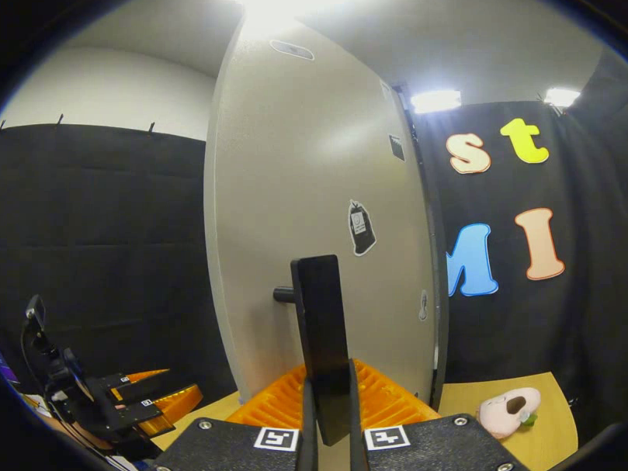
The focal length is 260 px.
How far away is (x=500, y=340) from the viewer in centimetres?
67.4

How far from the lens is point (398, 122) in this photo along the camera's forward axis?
356 millimetres

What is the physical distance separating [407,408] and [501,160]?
1.136 m

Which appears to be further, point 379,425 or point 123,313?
point 123,313

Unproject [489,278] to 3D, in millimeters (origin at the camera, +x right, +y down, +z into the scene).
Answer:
(654, 173, 756)

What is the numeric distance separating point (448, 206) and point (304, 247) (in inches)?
37.05

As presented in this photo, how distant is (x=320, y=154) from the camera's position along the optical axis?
0.190m

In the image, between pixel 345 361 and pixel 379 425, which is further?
pixel 345 361

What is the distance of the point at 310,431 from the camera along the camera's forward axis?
63 mm

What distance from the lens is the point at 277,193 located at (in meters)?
0.152

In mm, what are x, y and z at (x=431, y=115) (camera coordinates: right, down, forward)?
(570, -695, 1014)

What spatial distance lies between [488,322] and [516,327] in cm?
12.5

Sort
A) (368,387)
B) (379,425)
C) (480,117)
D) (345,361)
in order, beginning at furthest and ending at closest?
(480,117)
(345,361)
(368,387)
(379,425)

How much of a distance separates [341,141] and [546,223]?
0.960m

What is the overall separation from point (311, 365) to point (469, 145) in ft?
3.846

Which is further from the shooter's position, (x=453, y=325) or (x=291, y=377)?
(x=453, y=325)

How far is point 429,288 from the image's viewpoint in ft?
1.114

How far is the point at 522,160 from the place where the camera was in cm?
73.7

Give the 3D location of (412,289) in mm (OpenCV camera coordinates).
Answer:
(124, 76, 291)

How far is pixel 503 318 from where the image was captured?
0.688 m

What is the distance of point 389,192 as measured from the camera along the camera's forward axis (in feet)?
0.899

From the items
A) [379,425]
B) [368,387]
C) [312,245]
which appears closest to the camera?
[379,425]

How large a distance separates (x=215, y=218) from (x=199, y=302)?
3.452 feet
